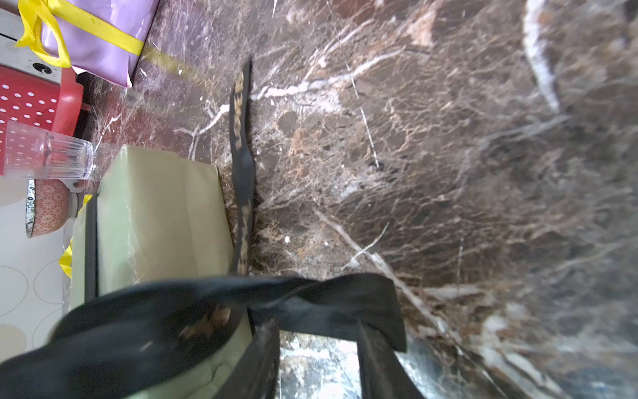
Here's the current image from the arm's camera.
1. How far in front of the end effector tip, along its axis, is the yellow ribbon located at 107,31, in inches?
9.7 inches
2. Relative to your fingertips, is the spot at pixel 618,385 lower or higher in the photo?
lower
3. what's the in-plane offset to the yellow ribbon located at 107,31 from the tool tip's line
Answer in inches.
left 9.7 inches, then up 5.3 inches
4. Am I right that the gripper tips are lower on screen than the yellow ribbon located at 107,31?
yes
